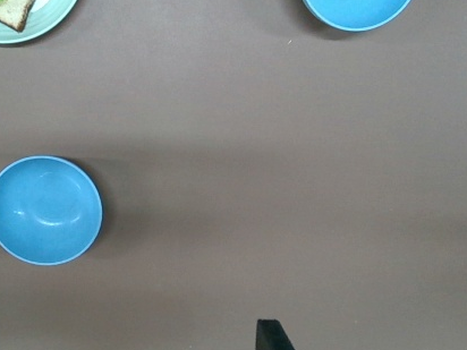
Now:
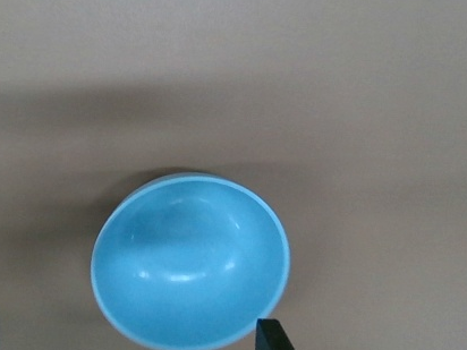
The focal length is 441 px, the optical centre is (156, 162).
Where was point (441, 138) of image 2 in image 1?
[215, 155]
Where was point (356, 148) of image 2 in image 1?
[162, 156]
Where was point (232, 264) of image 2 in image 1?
[78, 217]
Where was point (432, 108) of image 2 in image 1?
[208, 136]
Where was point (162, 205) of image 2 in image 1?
[40, 177]
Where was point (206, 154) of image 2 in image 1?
[70, 149]
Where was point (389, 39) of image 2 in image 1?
[179, 93]
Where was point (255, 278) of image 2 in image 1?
[90, 226]
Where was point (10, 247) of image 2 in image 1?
out of view
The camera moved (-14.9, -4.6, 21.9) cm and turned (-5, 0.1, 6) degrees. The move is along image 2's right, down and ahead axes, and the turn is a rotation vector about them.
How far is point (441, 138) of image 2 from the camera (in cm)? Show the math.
Match in image 1: (215, 155)
Lens distortion: small
With the camera's turn undone = (215, 155) rotated by (5, -0.1, -6) degrees = (211, 110)
Disparity in x = 211 - 441 = -230 px
Pixels from centre = 211 - 156 = 55 px
Depth = (focal length * move right - pixels from centre * move ahead) / disparity = (441 * (-14.9) - 55 * 21.9) / (-230) = (-6570.9 - 1204.5) / (-230) = -7775.4 / (-230) = 33.8 cm
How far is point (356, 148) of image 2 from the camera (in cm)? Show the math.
Match in image 1: (162, 156)
Lens distortion: small
With the camera's turn undone = (162, 156) rotated by (5, -0.1, -6) degrees = (159, 117)
Disparity in x = 159 - 356 = -197 px
Pixels from centre = 159 - 156 = 3 px
Depth = (focal length * move right - pixels from centre * move ahead) / disparity = (441 * (-14.9) - 3 * 21.9) / (-197) = (-6570.9 - 65.7) / (-197) = -6636.6 / (-197) = 33.7 cm
